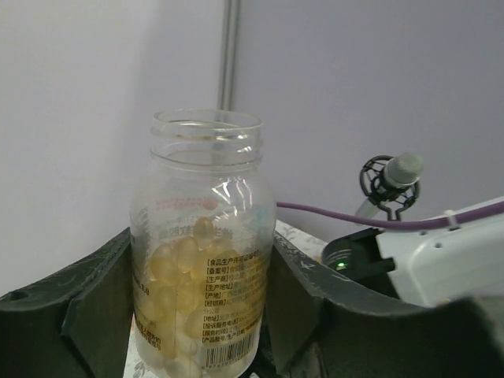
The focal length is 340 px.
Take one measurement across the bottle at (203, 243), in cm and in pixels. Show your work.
Real span ≈ 4.7 cm
Edges: (131, 243), (272, 243)
Span in the image = 272 - 131 = 141 px
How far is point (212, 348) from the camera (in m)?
0.111
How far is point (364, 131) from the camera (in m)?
0.708
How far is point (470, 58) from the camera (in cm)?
56.0
